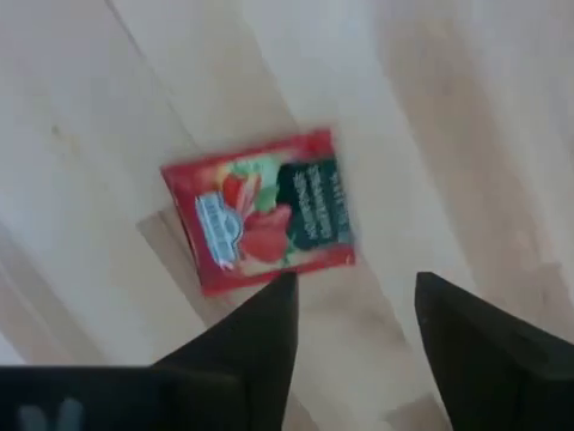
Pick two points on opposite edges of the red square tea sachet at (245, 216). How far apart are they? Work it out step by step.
True size ≈ 7.4 cm
Edges: (185, 229), (344, 195)
Apparent size = √((344 − 185)² + (229 − 195)²) = 163 px
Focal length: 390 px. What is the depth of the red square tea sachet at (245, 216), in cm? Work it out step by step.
Depth = focal length × true size ÷ apparent size = 390 × 7.4 ÷ 163 = 17.7 cm
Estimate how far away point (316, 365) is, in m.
0.204
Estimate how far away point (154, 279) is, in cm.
18.6
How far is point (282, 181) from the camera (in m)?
0.172
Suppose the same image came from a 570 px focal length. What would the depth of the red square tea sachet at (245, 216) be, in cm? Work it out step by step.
Depth = focal length × true size ÷ apparent size = 570 × 7.4 ÷ 163 = 25.9 cm
